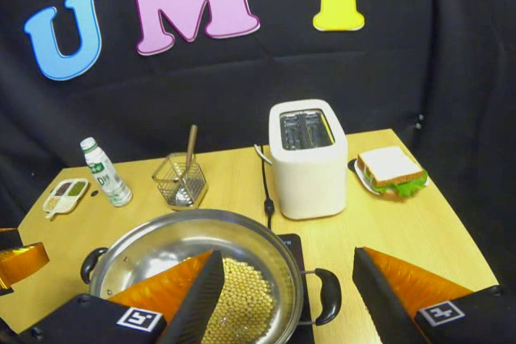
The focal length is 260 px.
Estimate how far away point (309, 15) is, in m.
0.69
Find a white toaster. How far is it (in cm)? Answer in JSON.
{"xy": [306, 164], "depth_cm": 39.8}
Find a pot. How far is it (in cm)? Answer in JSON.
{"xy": [161, 245], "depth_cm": 32.2}
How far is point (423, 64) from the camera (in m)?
0.83
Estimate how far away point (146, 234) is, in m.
0.31
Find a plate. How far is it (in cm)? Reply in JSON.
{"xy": [364, 181], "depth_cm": 53.5}
